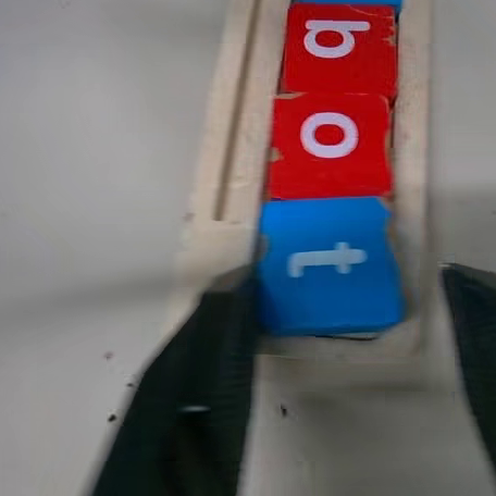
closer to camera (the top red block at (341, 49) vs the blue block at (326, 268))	The blue block.
